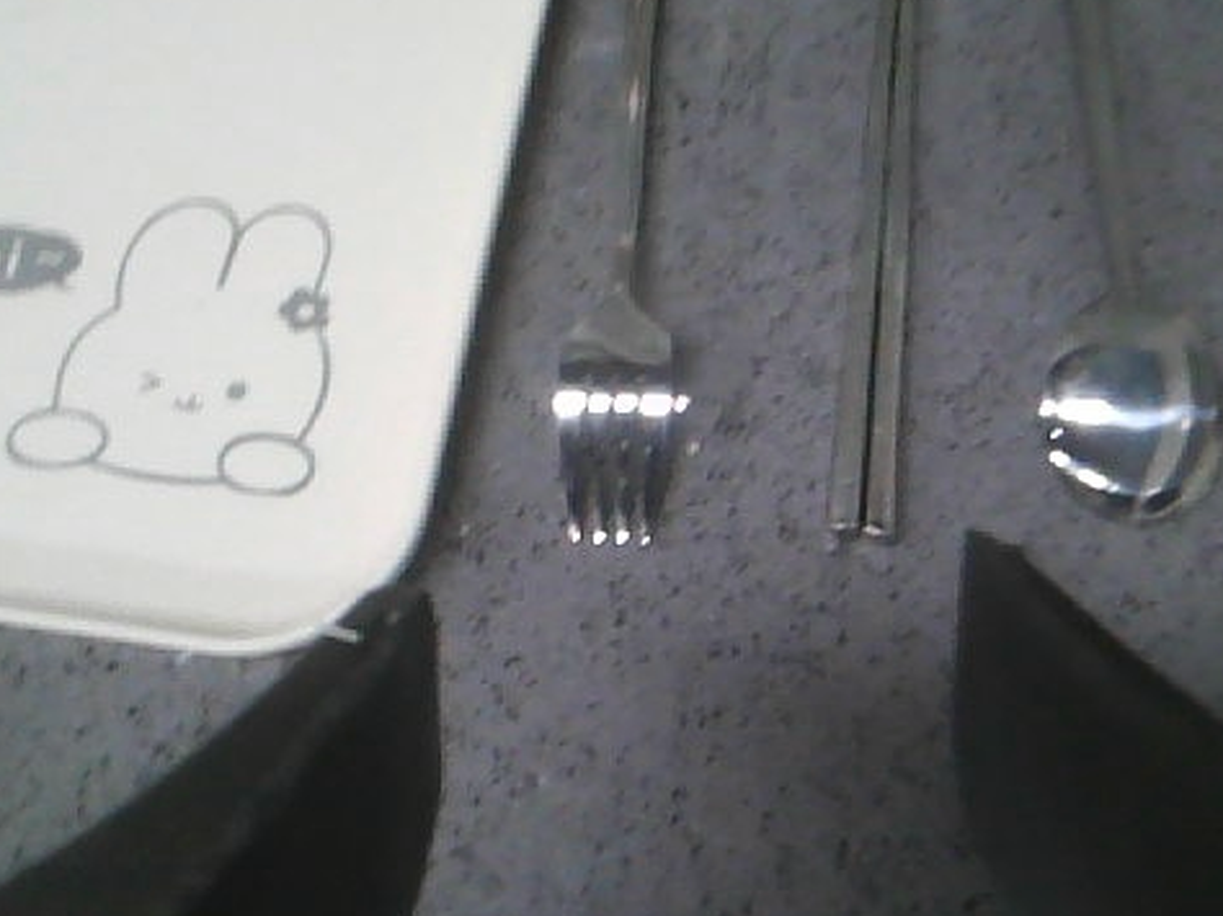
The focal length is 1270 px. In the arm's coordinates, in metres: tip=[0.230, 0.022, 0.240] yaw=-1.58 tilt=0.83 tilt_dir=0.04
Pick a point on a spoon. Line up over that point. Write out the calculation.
Spoon: at (1131, 416)
Where the gripper would land: (753, 822)
Gap right in the picture ≈ 0.081 m
Gap up in the picture ≈ 0.078 m
Picture right, in the arm's axes = (cos(yaw), sin(yaw)) = (cos(-1.58), sin(-1.58)) = (-0.009, -1.000)
Picture up, in the arm's axes = (-sin(yaw), cos(yaw)) = (1.000, -0.009)
Move = gap right × picture right + gap up × picture up = 0.081 × (-0.009, -1.000) + 0.078 × (1.000, -0.009) = (0.077, -0.082) m
Target = tip + move = (0.230, 0.022) + (0.077, -0.082) = (0.307, -0.060) m
Length of the move = √(0.077² + (-0.082)²) = 0.112 m
Lined up already (within 0.02 m)? 0.112 ≥ 0.02, so no
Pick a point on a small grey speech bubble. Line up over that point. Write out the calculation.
Small grey speech bubble: at (1, 256)
Where the gripper would land: (753, 822)
Gap right in the picture ≈ -0.169 m
Gap up in the picture ≈ 0.125 m
Picture right, in the arm's axes = (cos(yaw), sin(yaw)) = (cos(-1.58), sin(-1.58)) = (-0.009, -1.000)
Picture up, in the arm's axes = (-sin(yaw), cos(yaw)) = (1.000, -0.009)
Move = gap right × picture right + gap up × picture up = -0.169 × (-0.009, -1.000) + 0.125 × (1.000, -0.009) = (0.127, 0.168) m
Target = tip + move = (0.230, 0.022) + (0.127, 0.168) = (0.357, 0.190) m
Length of the move = √(0.127² + 0.168²) = 0.211 m
Lined up already (within 0.02 m)? 0.211 ≥ 0.02, so no
